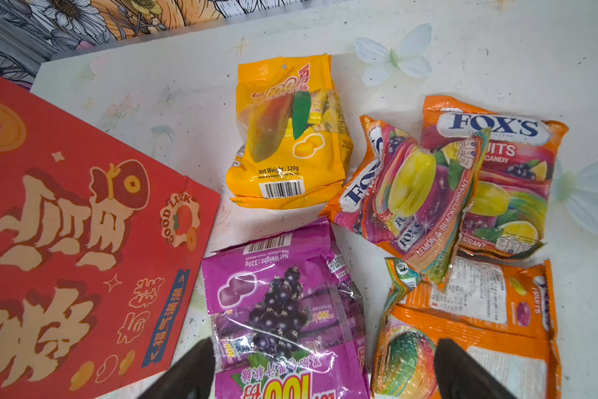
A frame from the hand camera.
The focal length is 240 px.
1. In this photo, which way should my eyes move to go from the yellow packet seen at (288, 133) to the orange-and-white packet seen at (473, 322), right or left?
Right
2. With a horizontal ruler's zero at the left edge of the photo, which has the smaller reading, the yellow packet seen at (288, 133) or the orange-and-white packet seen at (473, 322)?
The yellow packet
